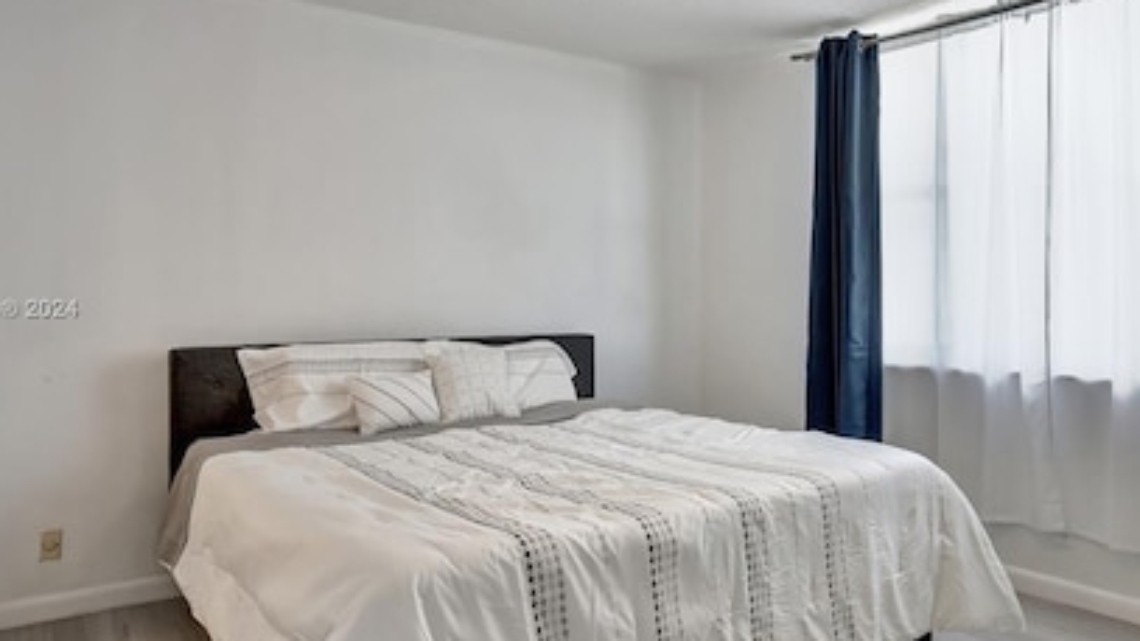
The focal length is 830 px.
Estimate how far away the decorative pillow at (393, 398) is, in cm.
315.0
